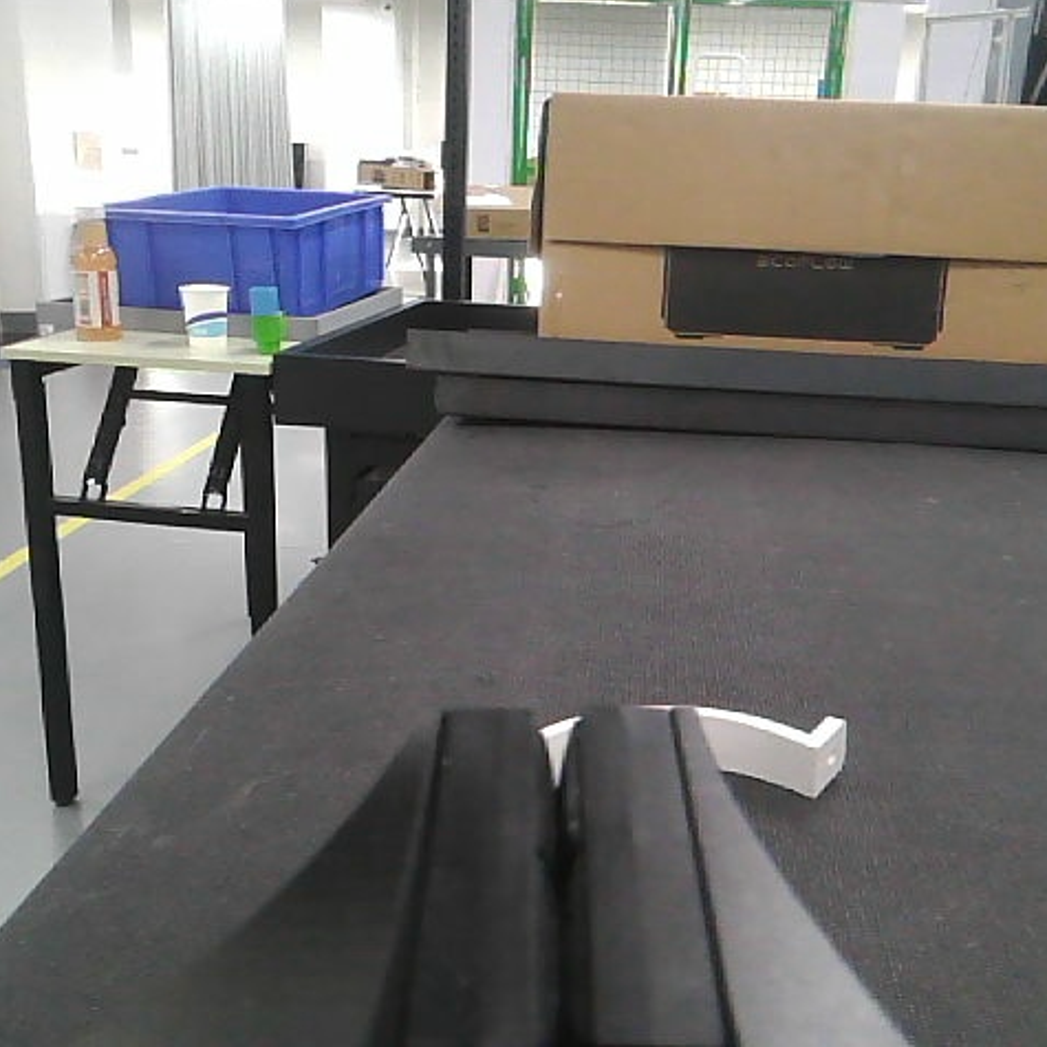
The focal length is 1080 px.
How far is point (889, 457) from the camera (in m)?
0.911
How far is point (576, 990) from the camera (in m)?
0.074
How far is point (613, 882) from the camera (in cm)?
8.2
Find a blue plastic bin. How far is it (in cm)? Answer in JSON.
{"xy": [243, 241], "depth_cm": 169.9}
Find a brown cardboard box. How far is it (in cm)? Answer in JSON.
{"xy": [805, 208], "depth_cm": 99.7}
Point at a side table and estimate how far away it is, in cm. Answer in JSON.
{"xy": [122, 342], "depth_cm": 164.7}
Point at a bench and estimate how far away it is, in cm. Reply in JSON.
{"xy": [962, 629], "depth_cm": 56.9}
